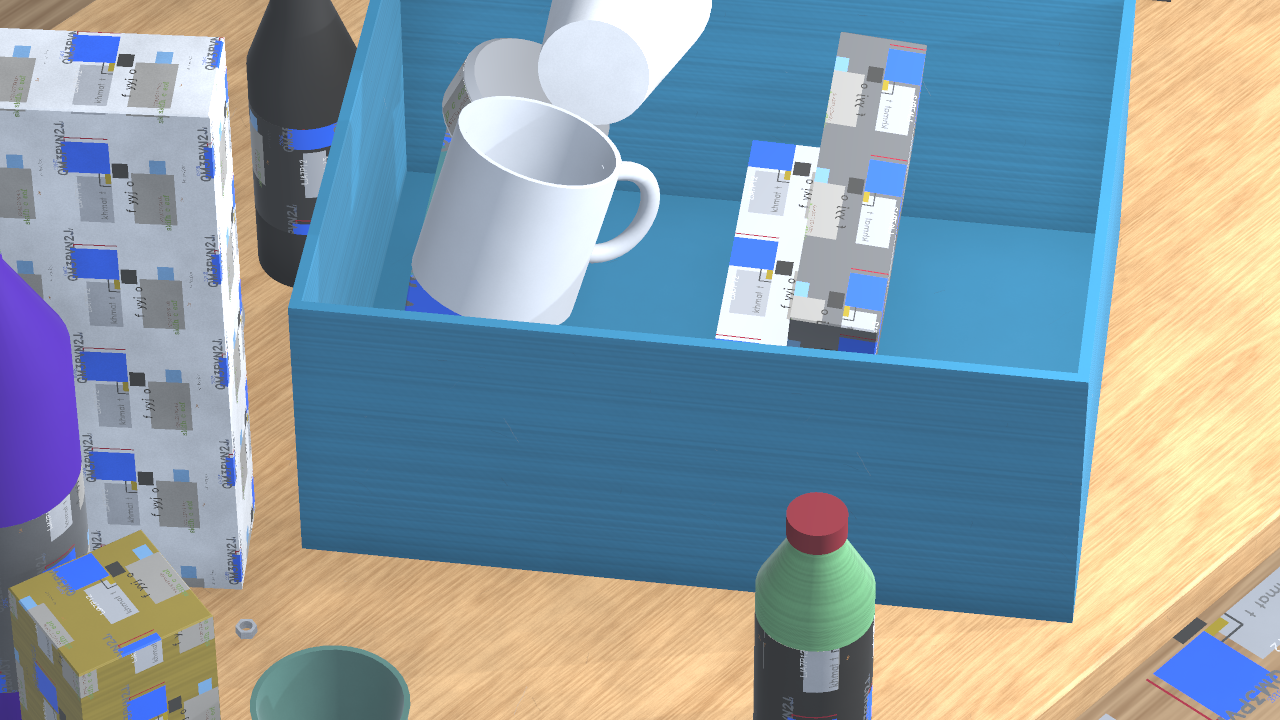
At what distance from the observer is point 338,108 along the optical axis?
3177 mm

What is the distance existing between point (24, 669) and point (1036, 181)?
2.160ft

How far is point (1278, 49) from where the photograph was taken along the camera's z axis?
3.400 meters

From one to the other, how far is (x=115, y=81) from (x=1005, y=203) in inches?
23.55

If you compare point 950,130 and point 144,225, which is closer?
point 144,225

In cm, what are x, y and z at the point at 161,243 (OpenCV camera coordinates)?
(-23.3, -5.7, 292.8)

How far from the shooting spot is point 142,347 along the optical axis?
297.7cm

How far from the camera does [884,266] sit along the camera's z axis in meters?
3.021

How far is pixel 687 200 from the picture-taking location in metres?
3.304

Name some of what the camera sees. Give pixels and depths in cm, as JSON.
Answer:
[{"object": "bottle", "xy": [814, 620], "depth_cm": 291.3}, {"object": "cup", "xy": [614, 52], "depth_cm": 309.4}]

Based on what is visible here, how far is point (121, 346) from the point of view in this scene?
2977 millimetres

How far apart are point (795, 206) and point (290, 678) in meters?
0.417

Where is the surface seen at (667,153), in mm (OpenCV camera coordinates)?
(15, -113, 3287)

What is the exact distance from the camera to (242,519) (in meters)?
3.078

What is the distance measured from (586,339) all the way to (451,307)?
10.1 centimetres

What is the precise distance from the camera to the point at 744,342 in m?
2.977

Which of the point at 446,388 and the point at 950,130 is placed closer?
the point at 446,388
